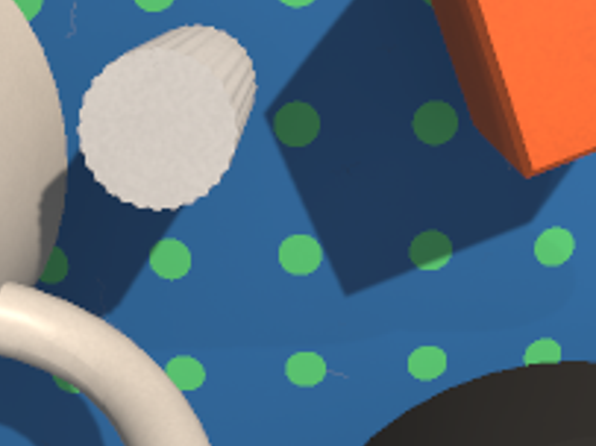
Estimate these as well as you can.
The image puts the cap near (168, 115) at a depth of 83 millimetres.
Out of the block near (582, 13) and pixel (259, 242), closest to the camera is the block near (582, 13).
Looking through the camera, pixel (362, 335) is about 127 millimetres away.
Measured point to point, pixel (130, 27) and the cap near (168, 115) are 34 millimetres apart.
Between the block near (582, 13) and pixel (362, 198), the distance is 51 millimetres.
Pixel (556, 394) is at a depth of 119 millimetres.
